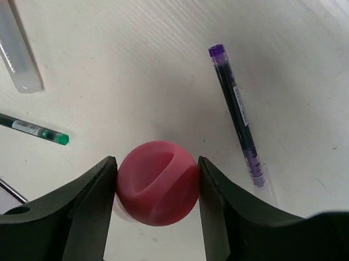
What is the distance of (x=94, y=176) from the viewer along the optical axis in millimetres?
110

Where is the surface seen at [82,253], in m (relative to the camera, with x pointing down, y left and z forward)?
(0.041, 0.030, 0.085)

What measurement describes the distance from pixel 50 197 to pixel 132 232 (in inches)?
9.28

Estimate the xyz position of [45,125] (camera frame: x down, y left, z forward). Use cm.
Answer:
(-0.5, 12.8, 25.7)

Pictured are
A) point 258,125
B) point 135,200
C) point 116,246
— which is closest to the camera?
point 135,200

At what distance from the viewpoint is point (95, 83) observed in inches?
8.43

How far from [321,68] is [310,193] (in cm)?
9.9

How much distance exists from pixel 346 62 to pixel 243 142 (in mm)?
80

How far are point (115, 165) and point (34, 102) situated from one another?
0.517ft

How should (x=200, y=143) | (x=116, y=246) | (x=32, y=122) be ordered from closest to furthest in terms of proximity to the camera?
(x=200, y=143) < (x=32, y=122) < (x=116, y=246)

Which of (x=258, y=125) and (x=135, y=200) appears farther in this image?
(x=258, y=125)

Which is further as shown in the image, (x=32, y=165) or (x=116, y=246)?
(x=116, y=246)

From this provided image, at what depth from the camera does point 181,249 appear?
0.954 ft

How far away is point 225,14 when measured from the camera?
6.32 inches

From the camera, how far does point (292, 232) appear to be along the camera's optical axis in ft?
0.140

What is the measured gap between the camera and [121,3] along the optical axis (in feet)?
0.576

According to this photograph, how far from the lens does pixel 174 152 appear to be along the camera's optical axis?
0.424 ft

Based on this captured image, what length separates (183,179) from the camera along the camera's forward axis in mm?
123

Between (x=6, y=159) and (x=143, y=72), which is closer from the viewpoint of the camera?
(x=143, y=72)

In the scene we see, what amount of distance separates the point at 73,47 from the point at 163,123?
0.301ft

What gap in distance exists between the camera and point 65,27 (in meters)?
0.197

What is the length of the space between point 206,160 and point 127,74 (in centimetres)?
10.0

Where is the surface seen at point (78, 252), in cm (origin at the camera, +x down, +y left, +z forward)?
(3.8, 3.0, 8.1)
